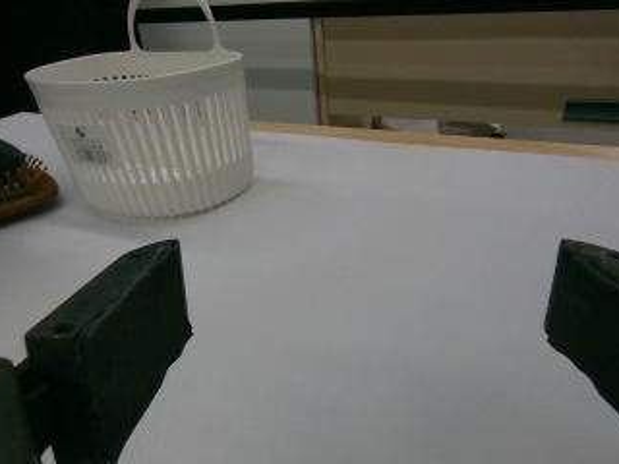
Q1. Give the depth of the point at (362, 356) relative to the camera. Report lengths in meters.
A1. ~0.187 m

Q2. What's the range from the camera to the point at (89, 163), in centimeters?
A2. ~29.4 cm

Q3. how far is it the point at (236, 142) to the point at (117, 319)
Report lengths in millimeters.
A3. ~262 mm

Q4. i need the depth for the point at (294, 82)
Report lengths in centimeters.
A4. ~150.8 cm

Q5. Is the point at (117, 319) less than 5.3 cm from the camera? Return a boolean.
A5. False

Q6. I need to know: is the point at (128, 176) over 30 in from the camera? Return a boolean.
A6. False

